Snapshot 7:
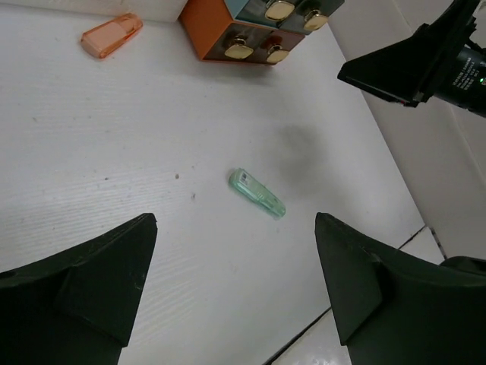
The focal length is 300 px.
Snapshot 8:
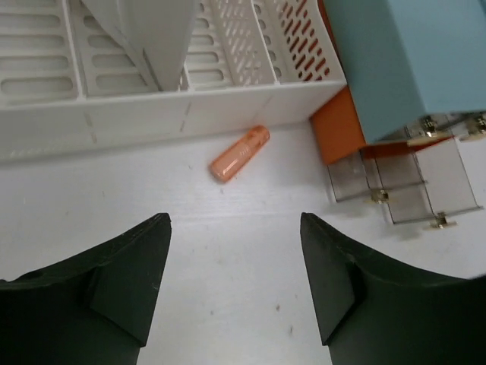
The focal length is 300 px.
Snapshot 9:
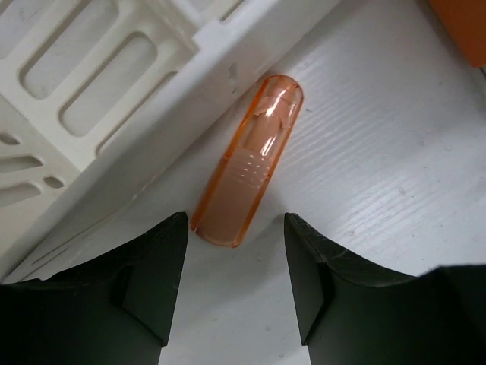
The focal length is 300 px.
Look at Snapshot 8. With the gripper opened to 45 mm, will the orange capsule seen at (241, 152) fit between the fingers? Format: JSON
{"answer": true}
